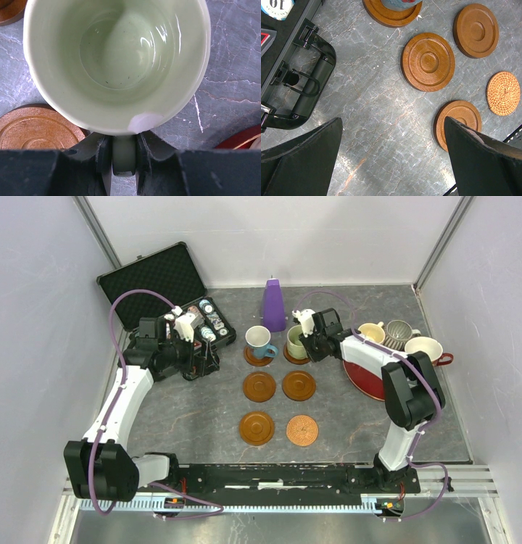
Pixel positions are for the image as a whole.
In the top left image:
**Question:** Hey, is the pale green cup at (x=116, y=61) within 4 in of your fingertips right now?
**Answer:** yes

